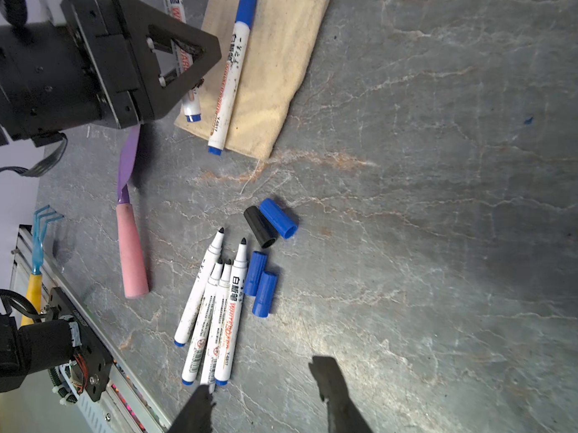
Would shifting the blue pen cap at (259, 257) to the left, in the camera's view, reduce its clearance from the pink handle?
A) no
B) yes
B) yes
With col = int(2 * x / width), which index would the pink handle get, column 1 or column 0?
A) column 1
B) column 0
B) column 0
